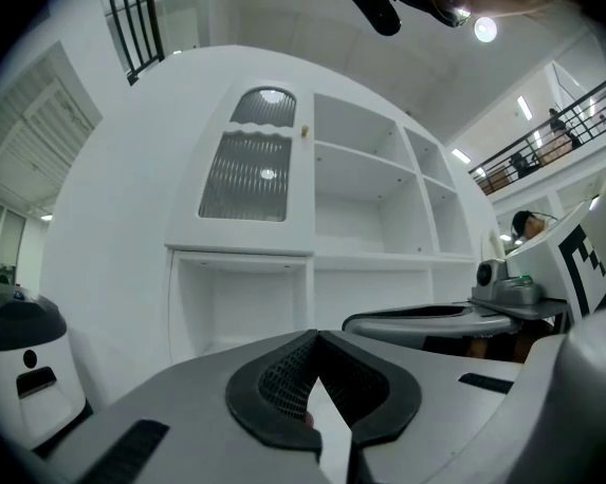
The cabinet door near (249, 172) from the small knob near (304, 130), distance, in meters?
approx 0.185 m
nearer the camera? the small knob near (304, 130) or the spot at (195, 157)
Should be the spot at (195, 157).
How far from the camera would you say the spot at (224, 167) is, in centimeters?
Roughly 33.0 cm.
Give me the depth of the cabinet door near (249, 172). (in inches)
It's 13.4 in away.
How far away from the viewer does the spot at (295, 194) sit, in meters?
The camera is 0.332 m from the spot at (295, 194).
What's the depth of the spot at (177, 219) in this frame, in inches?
Approximately 10.6 in.
